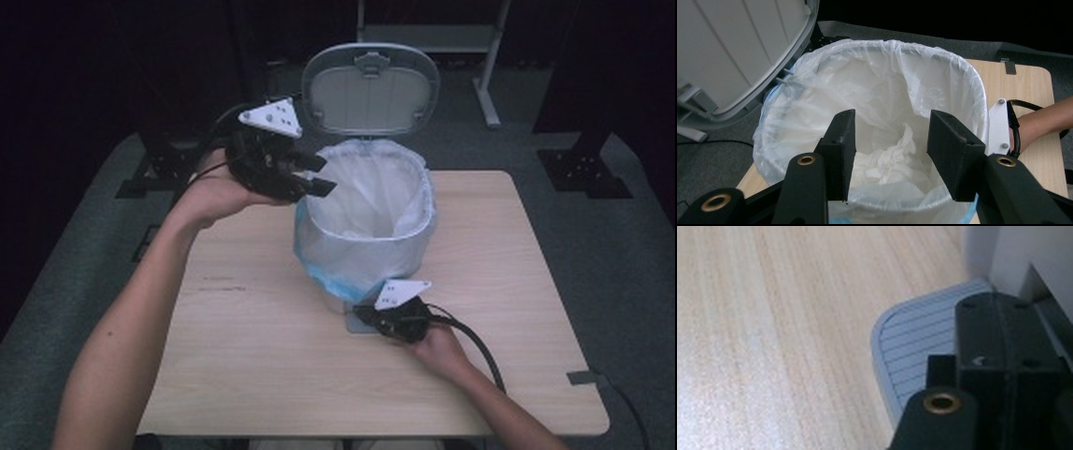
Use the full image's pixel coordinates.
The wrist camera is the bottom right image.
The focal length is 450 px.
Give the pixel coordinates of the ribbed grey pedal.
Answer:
(916,341)

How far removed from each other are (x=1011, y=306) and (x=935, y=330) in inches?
0.69

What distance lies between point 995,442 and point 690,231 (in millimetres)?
120

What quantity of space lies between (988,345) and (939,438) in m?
0.024

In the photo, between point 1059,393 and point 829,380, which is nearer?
point 1059,393

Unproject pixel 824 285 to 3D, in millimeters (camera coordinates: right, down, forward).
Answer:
(-14, -16, 137)

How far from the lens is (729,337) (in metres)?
0.130

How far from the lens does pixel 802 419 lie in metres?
0.117

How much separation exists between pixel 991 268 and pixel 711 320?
7.8 cm

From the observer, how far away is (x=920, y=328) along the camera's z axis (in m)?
0.098

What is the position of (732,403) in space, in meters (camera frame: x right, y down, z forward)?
(-0.035, 0.016, 0.121)

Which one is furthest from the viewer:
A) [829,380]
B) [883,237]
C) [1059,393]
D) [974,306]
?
[883,237]

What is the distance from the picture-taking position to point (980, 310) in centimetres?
9.0

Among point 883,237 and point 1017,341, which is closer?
point 1017,341

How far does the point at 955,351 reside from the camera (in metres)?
0.081

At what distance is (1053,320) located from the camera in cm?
9.1

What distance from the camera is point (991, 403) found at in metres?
0.073

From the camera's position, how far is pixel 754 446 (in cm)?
11.5
